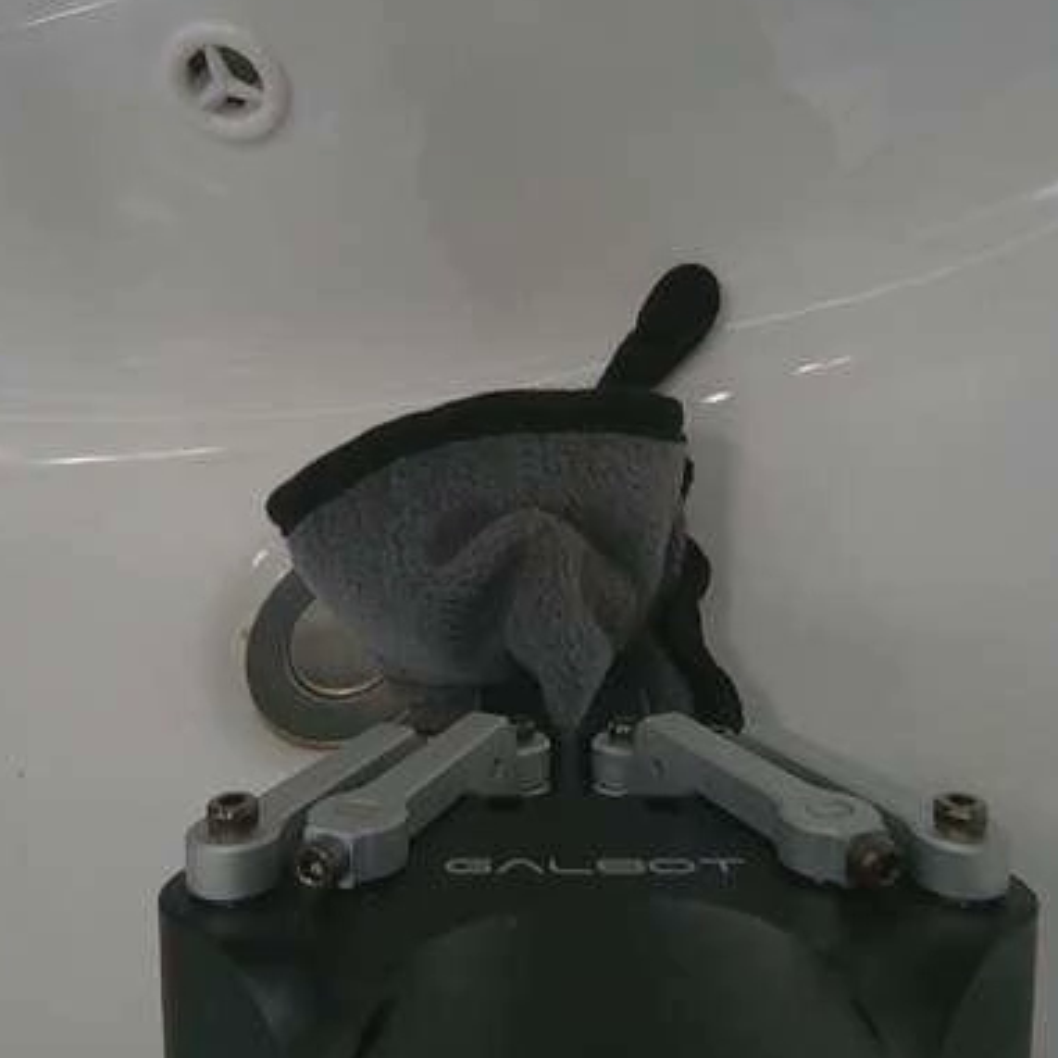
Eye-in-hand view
> Any idea how wide the round metal drain located at (223, 76) is?
roughly 1.1 in
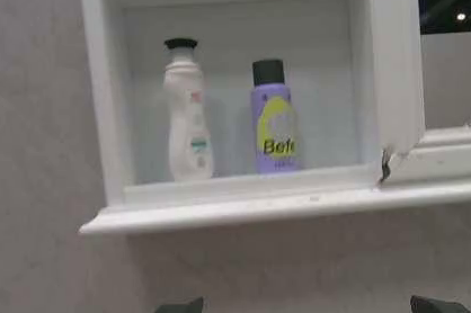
> Any idea how wide the purple bottle located at (274, 115) is?
roughly 1.7 in
